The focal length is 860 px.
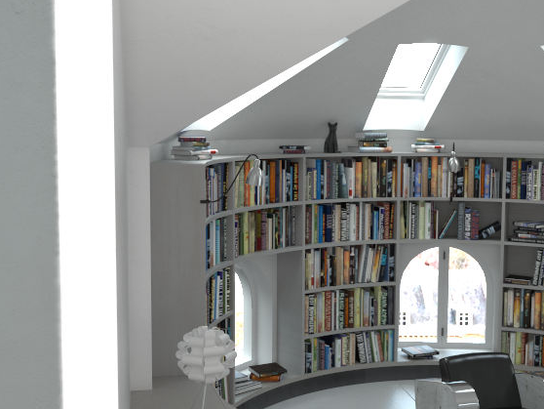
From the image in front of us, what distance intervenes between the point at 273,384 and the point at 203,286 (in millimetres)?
1844

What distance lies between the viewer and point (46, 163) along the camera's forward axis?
8.50ft

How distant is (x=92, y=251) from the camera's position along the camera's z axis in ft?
8.64

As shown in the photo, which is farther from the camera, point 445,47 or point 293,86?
point 445,47

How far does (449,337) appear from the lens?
33.5 meters

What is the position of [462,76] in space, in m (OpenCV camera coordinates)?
(1.56, -1.05, 6.99)

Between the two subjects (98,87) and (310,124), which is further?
(310,124)

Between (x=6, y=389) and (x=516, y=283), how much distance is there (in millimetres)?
5702

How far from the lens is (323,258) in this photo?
7.41 metres

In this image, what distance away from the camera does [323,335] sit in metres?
7.45

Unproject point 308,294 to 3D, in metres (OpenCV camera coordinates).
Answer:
(0.31, 0.77, 7.39)

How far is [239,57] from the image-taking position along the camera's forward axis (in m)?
4.16

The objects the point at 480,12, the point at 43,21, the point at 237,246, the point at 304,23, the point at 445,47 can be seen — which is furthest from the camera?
the point at 445,47

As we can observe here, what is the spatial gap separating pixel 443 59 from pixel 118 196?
15.7 feet

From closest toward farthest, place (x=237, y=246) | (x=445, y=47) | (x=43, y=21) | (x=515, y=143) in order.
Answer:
(x=43, y=21) → (x=237, y=246) → (x=445, y=47) → (x=515, y=143)

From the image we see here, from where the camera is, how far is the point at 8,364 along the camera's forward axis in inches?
104

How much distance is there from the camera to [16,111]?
2.56 metres

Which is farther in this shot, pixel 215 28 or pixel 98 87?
pixel 215 28

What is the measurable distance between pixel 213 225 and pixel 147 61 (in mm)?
2271

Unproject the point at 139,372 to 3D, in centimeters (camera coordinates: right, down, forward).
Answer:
(-80, 102, 534)

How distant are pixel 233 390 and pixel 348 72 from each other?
261 cm

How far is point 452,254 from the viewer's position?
1316 inches

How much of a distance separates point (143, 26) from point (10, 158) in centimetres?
144
